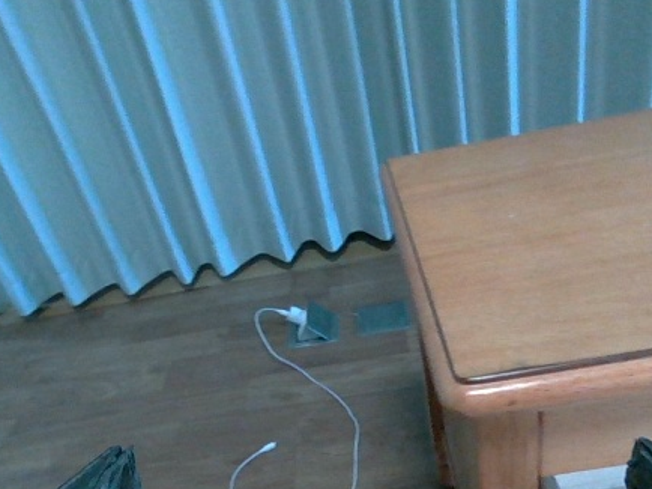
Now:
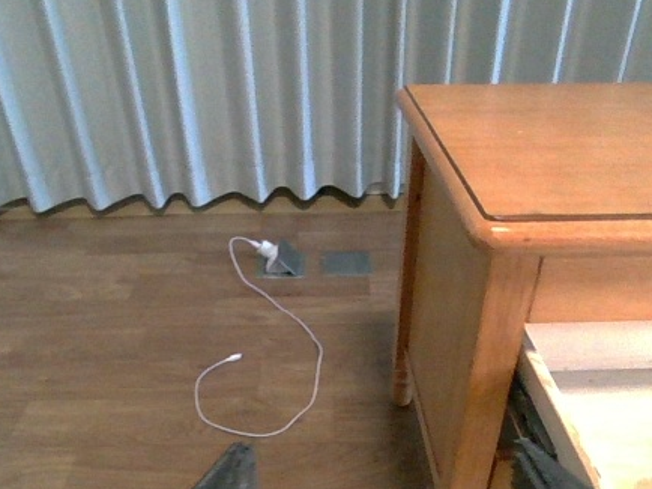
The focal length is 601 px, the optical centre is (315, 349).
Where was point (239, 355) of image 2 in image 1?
[274, 444]
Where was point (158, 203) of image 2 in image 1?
[186, 279]
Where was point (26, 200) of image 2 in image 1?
[62, 295]
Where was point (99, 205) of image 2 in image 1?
[131, 289]
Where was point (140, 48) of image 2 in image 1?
[144, 134]
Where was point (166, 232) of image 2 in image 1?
[197, 308]
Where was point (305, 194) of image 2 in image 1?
[332, 246]
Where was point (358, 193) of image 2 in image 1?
[387, 235]
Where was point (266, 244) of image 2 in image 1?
[295, 310]
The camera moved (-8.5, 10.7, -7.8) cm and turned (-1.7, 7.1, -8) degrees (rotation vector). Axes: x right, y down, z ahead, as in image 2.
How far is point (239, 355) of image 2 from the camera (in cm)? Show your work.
Match in image 1: (274, 444)
Lens distortion: small
With the camera's turn undone = (274, 444) rotated by (1.7, -7.1, 8) degrees = (187, 415)
Parallax in y = 415 - 355 = 60 px
Pixels from centre = 415 - 349 = 66 px
Depth = (focal length * move down - pixels from centre * move ahead) / parallax = (601 * 10.7 - 66 * (-7.8)) / 60 = (6430.7 - (-514.8)) / 60 = 6945.5 / 60 = 115.8 cm
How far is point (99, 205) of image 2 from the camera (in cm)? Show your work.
Match in image 1: (131, 289)
Lens distortion: small
With the camera's turn undone = (131, 289) rotated by (1.7, -7.1, 8) degrees = (57, 236)
Parallax in x = 57 - 99 = -42 px
Pixels from centre = 57 - 315 = -258 px
Depth = (focal length * move right - pixels from centre * move ahead) / parallax = (601 * (-8.5) - (-258) * (-7.8)) / (-42) = (-5108.5 - 2012.4) / (-42) = -7120.9 / (-42) = 169.5 cm
